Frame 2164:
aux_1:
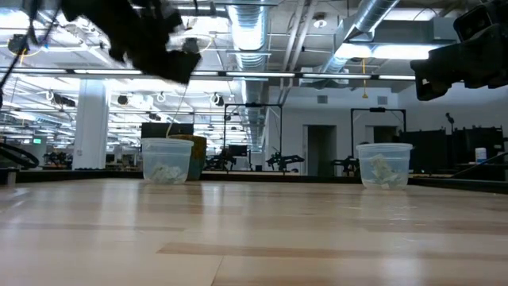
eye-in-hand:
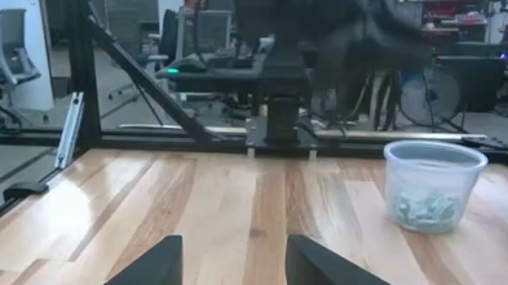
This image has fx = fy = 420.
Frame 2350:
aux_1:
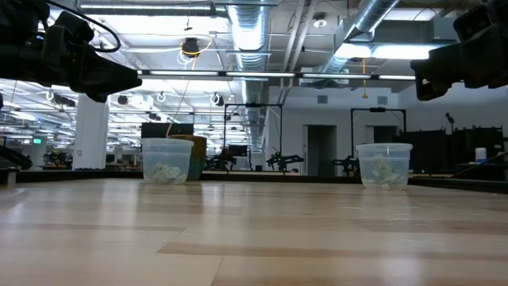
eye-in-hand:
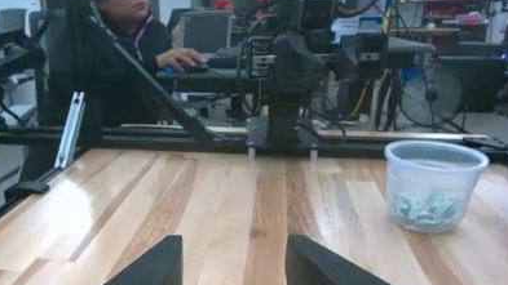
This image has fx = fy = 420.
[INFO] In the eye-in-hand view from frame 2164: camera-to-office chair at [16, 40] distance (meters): 3.4
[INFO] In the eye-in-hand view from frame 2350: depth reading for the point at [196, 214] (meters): 0.5
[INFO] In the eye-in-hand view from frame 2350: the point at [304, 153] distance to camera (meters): 0.8
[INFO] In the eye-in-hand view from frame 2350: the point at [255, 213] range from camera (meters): 0.5
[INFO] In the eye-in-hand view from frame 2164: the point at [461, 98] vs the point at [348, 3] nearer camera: point at [348, 3]
